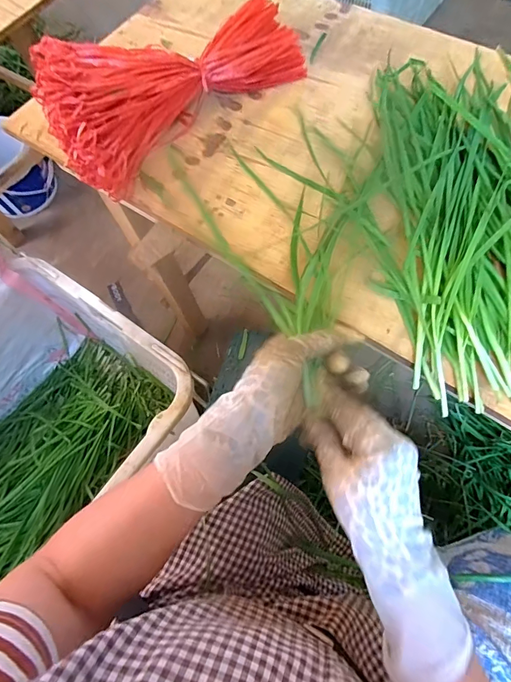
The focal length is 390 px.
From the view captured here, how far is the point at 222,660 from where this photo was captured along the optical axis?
0.221m

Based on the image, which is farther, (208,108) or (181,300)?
(181,300)

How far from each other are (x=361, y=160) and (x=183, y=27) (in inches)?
14.70

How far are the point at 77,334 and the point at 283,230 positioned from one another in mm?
691

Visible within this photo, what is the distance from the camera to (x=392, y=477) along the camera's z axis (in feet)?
0.886

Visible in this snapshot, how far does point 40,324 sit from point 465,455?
0.994 meters

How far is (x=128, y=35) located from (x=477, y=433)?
1008 millimetres

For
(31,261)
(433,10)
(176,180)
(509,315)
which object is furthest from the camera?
(433,10)

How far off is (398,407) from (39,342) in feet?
2.796

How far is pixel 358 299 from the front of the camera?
0.399 metres

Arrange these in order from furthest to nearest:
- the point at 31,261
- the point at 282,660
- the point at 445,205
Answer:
1. the point at 31,261
2. the point at 445,205
3. the point at 282,660

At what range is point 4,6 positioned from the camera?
682mm

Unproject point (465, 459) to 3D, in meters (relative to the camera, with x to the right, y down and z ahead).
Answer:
(0.478, 0.271, 0.885)

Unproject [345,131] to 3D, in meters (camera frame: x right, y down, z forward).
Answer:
(0.112, -0.258, 0.494)

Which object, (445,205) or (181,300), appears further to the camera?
(181,300)

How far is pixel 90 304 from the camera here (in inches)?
28.68

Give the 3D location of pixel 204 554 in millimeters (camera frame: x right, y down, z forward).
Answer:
(-56, 234, 424)

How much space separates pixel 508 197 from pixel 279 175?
244 mm

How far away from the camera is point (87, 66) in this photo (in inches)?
18.50

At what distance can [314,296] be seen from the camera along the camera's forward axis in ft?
1.242

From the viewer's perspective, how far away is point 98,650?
8.48 inches

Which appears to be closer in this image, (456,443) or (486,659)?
(486,659)

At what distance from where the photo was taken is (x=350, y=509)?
0.901 ft
